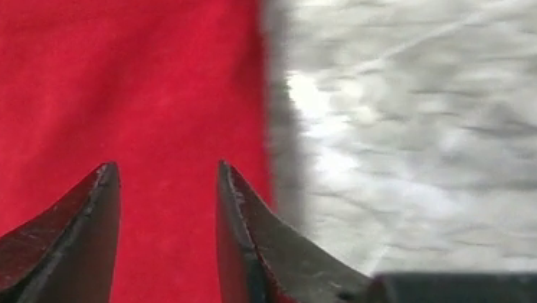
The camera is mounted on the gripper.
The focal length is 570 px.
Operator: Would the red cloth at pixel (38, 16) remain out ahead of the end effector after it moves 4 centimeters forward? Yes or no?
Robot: yes
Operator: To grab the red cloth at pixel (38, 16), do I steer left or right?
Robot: Left, judging by the image.
